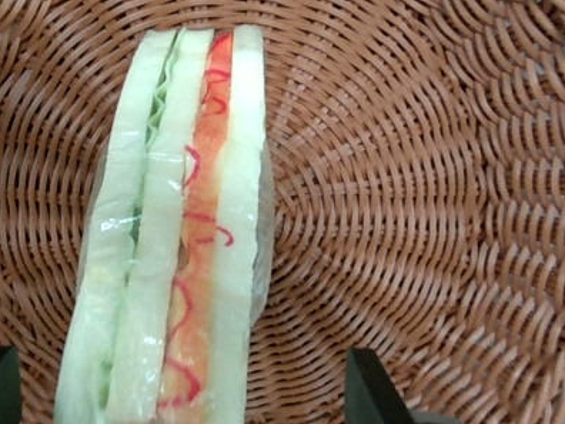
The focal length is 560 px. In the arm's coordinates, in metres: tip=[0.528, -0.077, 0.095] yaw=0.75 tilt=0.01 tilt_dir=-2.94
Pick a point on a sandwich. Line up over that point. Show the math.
Sandwich: at (174, 274)
Spot straight below the gripper: (186, 357)
Gap right in the picture ≈ -0.002 m
Gap up in the picture ≈ 0.028 m
Picture right, in the arm's axes = (cos(yaw), sin(yaw)) = (cos(0.75), sin(0.75)) = (0.732, 0.682)
Picture up, in the arm's axes = (-sin(yaw), cos(yaw)) = (-0.682, 0.732)
Move = gap right · picture right + gap up · picture up = -0.002 · (0.732, 0.682) + 0.028 · (-0.682, 0.732) = (-0.021, 0.019) m
Goal = tip + move = (0.528, -0.077) + (-0.021, 0.019) = (0.507, -0.058) m
Length of the move = √((-0.021)² + 0.019²) = 0.028 m
Lined up before moving (within 0.02 m)? 0.028 ≥ 0.02, so no
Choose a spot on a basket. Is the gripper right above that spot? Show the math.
Basket: at (452, 116)
Spot straight below the gripper: (186, 357)
Gap right in the picture ≈ 0.107 m
Gap up in the picture ≈ 0.067 m
Picture right, in the arm's axes = (cos(yaw), sin(yaw)) = (cos(0.75), sin(0.75)) = (0.732, 0.682)
Picture up, in the arm's axes = (-sin(yaw), cos(yaw)) = (-0.682, 0.732)
Move = gap right · picture right + gap up · picture up = 0.107 · (0.732, 0.682) + 0.067 · (-0.682, 0.732) = (0.033, 0.122) m
Goal = tip + move = (0.528, -0.077) + (0.033, 0.122) = (0.561, 0.045) m
Length of the move = √(0.033² + 0.122²) = 0.126 m
Lined up (within 0.02 m)? 0.126 ≥ 0.02, so no
